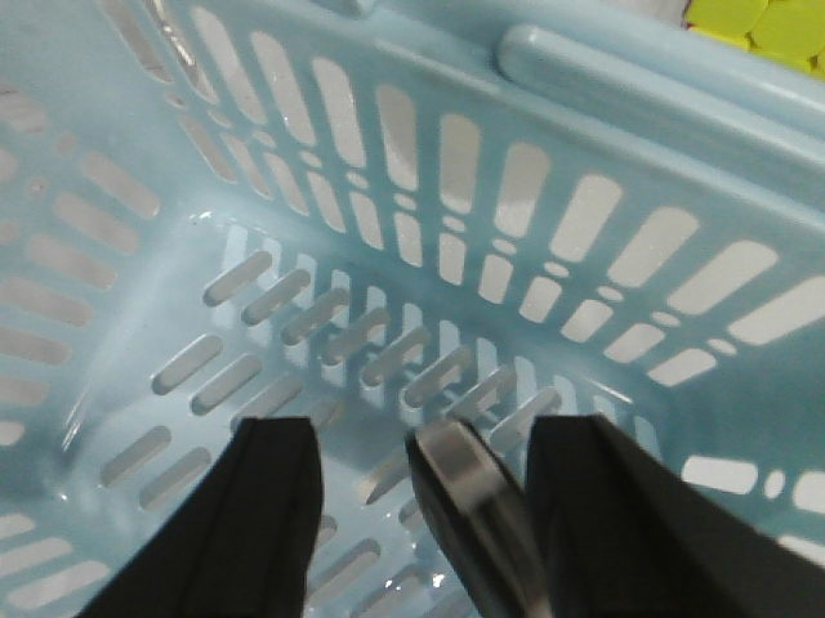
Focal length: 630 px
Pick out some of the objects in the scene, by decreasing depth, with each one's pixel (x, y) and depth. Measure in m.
- yellow object: [743, 43]; 0.292 m
- yellow object: [803, 65]; 0.288 m
- yellow object: [789, 28]; 0.273 m
- light blue plastic basket: [370, 220]; 0.257 m

